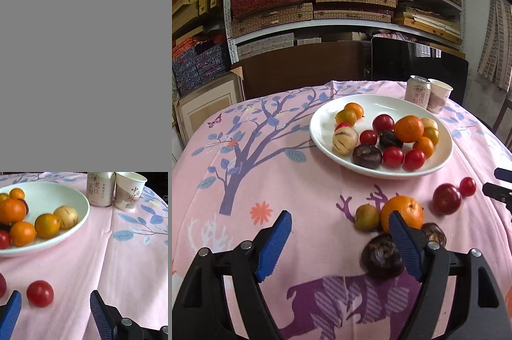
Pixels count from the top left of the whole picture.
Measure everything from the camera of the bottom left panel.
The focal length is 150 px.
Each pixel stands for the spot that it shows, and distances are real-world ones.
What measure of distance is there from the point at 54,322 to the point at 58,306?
0.064ft

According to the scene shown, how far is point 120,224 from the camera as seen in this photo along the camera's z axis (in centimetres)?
27.6

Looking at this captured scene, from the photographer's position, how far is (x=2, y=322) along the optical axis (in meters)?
0.068

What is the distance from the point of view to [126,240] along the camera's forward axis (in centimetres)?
24.4

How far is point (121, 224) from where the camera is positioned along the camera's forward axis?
27.7 cm

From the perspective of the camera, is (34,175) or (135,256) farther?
(34,175)

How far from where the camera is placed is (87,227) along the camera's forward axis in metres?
0.264

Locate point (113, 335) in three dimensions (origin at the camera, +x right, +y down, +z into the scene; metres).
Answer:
(0.018, 0.043, 0.071)

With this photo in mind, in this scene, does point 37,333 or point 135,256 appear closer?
point 37,333

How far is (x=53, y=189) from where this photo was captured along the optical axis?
32.1 centimetres

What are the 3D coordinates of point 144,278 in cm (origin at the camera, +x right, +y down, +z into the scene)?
(8.5, 3.1, 19.0)

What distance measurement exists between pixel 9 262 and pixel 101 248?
0.140 m

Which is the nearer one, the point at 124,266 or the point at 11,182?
the point at 124,266

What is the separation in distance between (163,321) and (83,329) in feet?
0.324

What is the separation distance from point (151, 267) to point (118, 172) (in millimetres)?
219

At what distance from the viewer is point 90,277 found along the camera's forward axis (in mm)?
189

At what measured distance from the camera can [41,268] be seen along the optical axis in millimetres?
192
